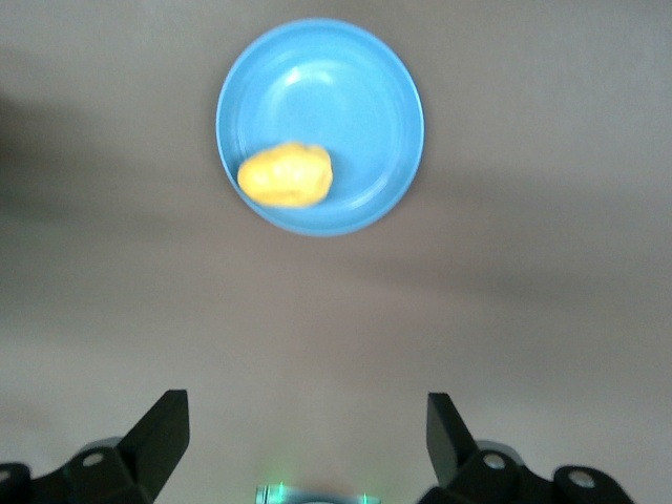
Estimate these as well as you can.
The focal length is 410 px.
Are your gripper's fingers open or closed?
Open, spread wide apart

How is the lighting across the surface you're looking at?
It is uneven, with soft shadows and a darker patch at the left.

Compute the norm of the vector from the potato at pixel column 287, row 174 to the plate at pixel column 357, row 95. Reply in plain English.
10.6 cm

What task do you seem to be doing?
Possibly moving a yellow lump onto or off a blue dish

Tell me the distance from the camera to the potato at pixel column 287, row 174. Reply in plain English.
Maybe 37.1 cm.

